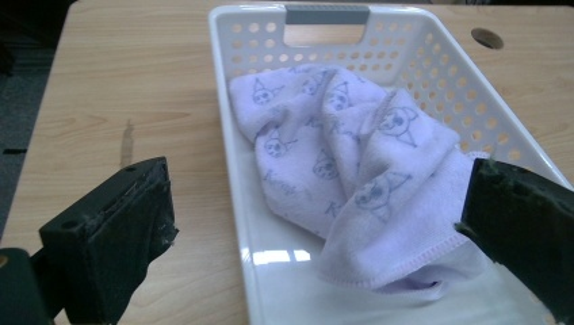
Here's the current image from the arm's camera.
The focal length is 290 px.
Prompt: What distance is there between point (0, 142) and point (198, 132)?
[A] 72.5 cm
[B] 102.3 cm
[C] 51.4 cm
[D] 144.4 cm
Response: [B] 102.3 cm

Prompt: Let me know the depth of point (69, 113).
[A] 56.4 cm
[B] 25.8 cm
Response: [B] 25.8 cm

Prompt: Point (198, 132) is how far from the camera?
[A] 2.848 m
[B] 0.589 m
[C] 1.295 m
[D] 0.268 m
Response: [D] 0.268 m

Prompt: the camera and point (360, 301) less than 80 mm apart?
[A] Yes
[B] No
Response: [B] No

